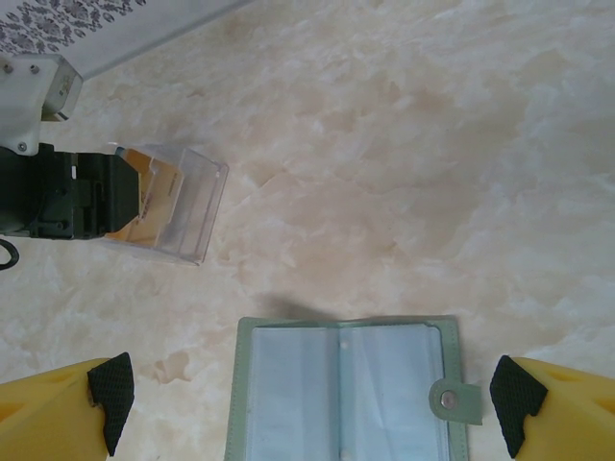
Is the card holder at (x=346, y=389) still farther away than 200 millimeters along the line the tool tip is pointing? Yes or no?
No.
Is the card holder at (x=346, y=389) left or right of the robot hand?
right
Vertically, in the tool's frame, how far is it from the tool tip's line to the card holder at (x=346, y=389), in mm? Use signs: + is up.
-138
